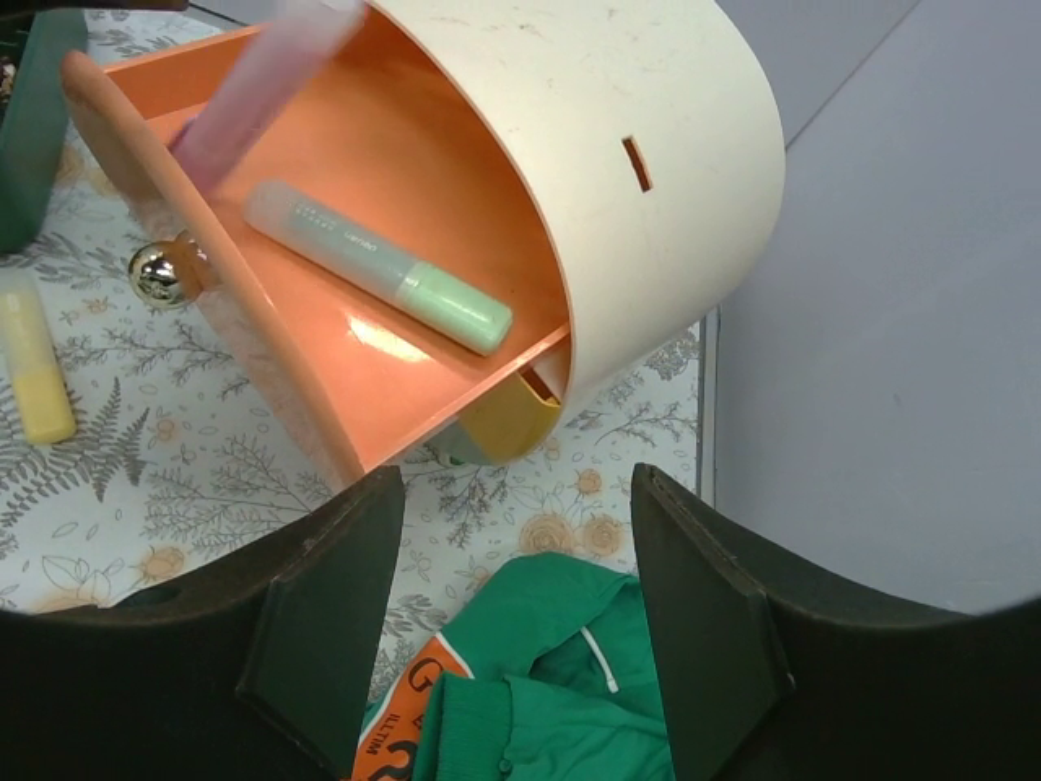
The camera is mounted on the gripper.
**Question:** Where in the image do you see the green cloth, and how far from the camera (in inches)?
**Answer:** <553, 666>, 13.8in

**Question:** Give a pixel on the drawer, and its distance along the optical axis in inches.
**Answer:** <431, 204>, 11.5in

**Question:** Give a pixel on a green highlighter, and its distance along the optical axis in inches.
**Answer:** <384, 269>, 10.0in

